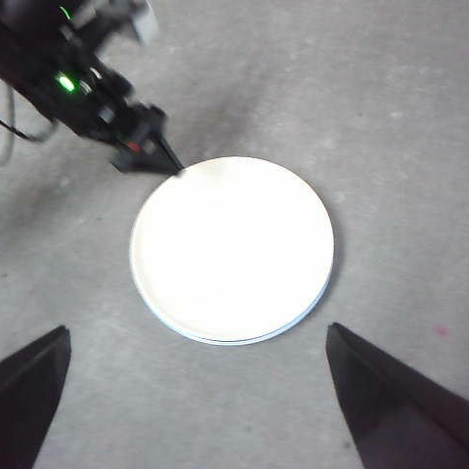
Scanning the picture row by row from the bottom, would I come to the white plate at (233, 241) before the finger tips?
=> No.
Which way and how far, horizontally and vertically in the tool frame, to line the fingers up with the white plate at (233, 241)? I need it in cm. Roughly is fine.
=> The gripper should go 4 cm right and 11 cm down.
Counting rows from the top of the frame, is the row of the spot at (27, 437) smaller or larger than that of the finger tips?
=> The row number is larger for the spot at (27, 437).
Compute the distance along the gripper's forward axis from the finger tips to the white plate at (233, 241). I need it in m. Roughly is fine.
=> 0.34 m or so.
